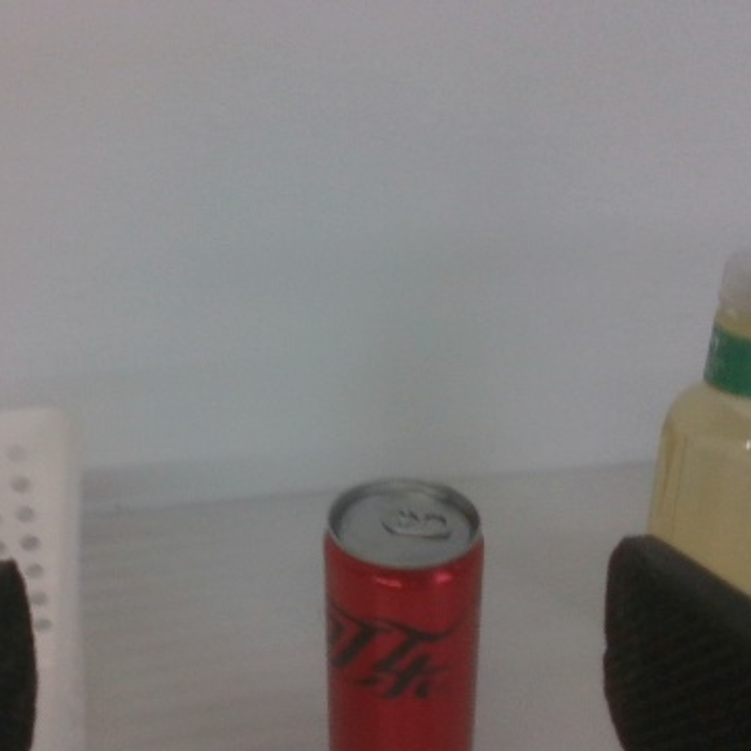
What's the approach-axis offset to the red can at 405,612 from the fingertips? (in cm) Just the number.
15.8
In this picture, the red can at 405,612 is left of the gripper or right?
right
